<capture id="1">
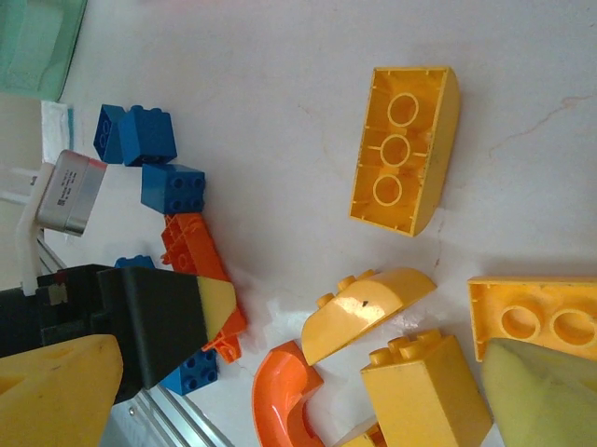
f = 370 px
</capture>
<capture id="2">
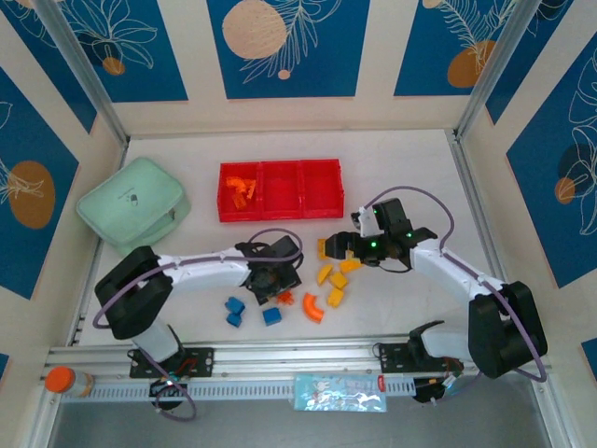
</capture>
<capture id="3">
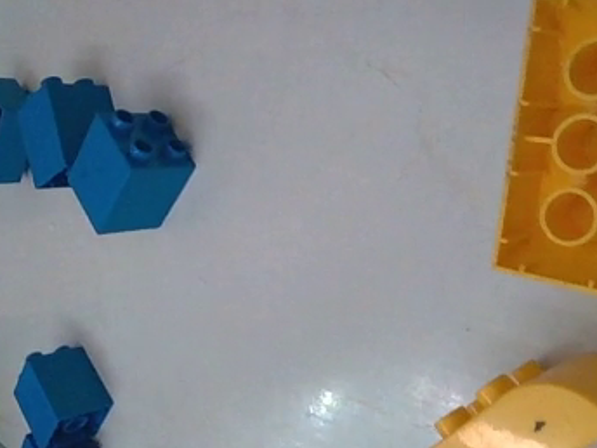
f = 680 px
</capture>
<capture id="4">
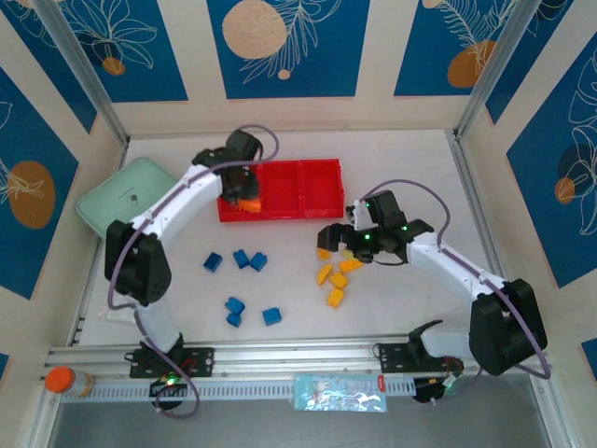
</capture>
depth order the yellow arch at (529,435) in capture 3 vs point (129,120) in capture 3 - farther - point (129,120) in capture 3
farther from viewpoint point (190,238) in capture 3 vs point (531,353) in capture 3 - point (190,238) in capture 3
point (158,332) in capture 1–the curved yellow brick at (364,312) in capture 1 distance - 99mm
